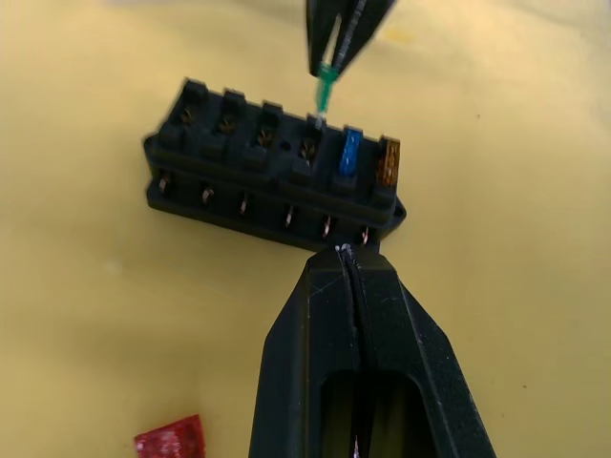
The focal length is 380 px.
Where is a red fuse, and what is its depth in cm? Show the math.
Position in the image: (170, 442)
Edge pixels: (137, 436), (202, 436)
Apparent span = 202 - 137 = 65 px
True span ≈ 1.8 cm
Depth = focal length * true span / apparent span = 380 * 1.8 / 65 = 10.5 cm
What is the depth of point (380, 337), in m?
0.061
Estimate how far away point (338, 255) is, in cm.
8.5
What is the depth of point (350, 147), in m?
0.137
